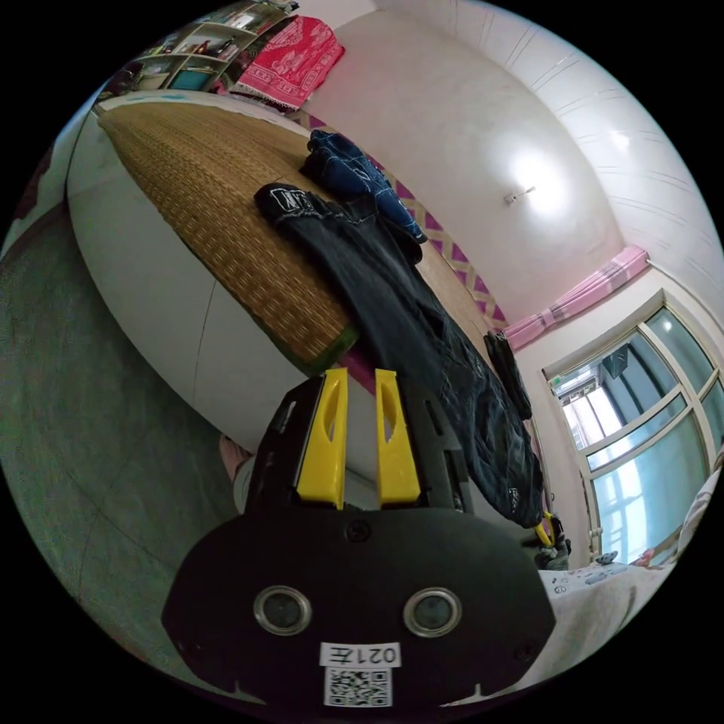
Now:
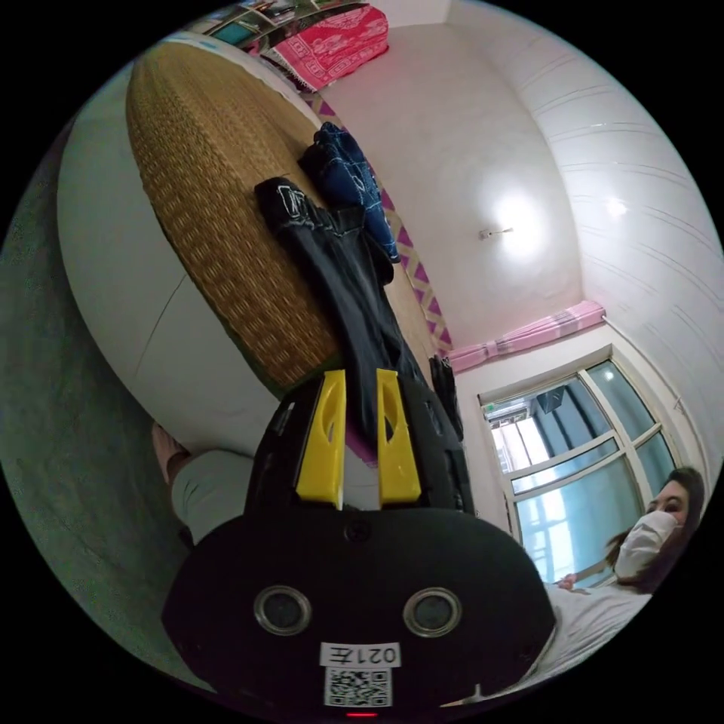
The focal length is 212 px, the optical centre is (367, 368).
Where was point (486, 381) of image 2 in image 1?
[548, 354]
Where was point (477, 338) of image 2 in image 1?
[531, 309]
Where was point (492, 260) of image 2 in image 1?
[526, 224]
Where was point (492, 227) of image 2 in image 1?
[515, 190]
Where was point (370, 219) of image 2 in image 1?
[383, 204]
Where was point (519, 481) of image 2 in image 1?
[595, 456]
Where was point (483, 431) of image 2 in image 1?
[552, 408]
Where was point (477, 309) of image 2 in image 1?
[524, 279]
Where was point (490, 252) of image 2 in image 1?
[521, 216]
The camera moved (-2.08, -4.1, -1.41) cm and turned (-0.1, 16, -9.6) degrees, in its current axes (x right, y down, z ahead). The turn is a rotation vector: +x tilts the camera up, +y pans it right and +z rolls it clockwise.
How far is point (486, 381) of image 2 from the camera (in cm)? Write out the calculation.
Same point in image 1: (548, 354)
Lens distortion: too large to triangulate
Estimated depth ≈ 272.1 cm
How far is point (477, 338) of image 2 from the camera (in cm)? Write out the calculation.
Same point in image 1: (531, 309)
Lens distortion: too large to triangulate
Estimated depth ≈ 320.1 cm
